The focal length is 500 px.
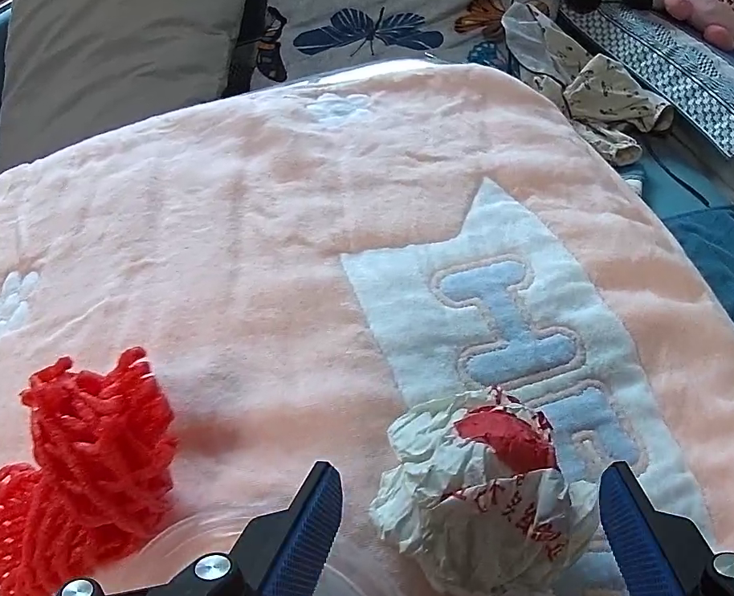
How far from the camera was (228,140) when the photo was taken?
0.878 feet

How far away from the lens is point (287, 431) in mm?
162

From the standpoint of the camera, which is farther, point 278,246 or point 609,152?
point 609,152

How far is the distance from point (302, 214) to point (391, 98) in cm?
11.7

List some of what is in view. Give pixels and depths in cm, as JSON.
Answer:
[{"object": "pink blanket", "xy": [228, 217], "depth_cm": 22.9}, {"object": "crumpled paper ball", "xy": [481, 522], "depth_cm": 10.1}]

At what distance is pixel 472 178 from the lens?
9.42 inches

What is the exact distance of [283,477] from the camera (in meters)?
0.152

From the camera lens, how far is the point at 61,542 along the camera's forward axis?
0.351ft

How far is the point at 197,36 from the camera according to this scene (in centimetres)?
76.1

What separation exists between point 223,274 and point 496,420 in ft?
0.450

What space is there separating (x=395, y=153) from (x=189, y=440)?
174mm

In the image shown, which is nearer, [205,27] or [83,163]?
[83,163]

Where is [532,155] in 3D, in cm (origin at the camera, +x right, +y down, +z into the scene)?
(8.6, -7.9, 24.9)

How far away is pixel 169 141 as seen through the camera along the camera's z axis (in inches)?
10.90

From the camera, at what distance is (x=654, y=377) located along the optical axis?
0.164m

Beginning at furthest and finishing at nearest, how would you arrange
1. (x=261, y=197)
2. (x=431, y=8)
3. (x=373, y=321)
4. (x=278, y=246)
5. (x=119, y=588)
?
1. (x=431, y=8)
2. (x=261, y=197)
3. (x=278, y=246)
4. (x=373, y=321)
5. (x=119, y=588)

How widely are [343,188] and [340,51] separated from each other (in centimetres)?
69.7

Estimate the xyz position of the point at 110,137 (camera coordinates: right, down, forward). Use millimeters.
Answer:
(-178, -110, 292)
